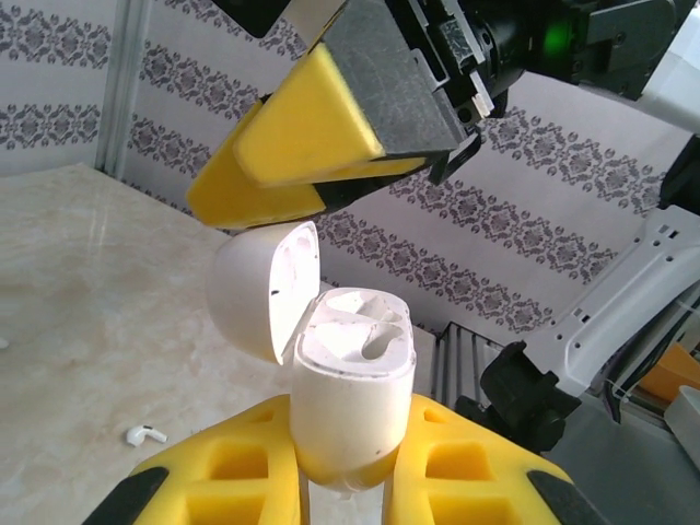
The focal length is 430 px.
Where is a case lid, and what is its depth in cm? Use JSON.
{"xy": [261, 287], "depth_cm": 7.8}
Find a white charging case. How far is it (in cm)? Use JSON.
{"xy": [350, 394], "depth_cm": 6.3}
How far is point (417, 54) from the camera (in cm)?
14.6
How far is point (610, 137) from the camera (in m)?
0.633
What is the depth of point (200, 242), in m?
0.701
